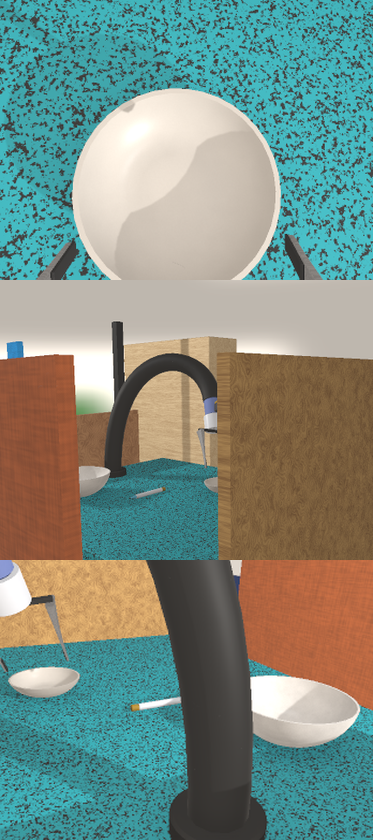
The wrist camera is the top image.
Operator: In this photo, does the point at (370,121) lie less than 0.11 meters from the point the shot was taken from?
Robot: no
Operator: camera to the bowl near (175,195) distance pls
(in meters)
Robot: 0.21
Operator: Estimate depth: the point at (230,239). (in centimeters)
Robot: 21
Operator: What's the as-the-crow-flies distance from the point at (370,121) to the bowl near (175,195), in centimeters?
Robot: 15
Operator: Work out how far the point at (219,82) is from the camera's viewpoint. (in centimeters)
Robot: 24
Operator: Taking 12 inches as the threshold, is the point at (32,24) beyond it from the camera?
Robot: no
